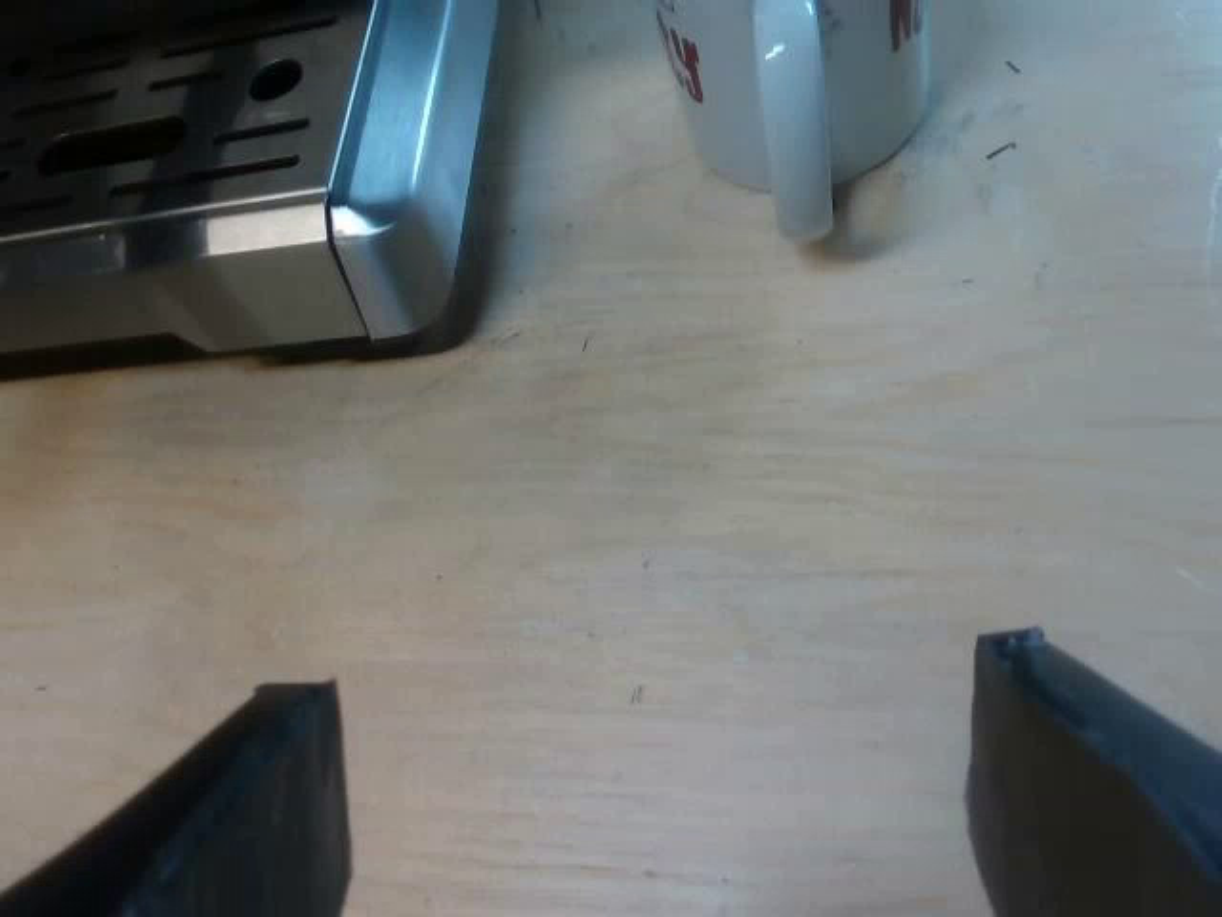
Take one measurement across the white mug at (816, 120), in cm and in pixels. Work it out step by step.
Actual size ≈ 7.3 cm
Opposite edges: (688, 120), (921, 120)
Size in the image = 921 − 688 = 233 px
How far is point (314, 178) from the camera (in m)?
0.34
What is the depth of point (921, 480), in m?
0.31
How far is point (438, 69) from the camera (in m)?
0.37
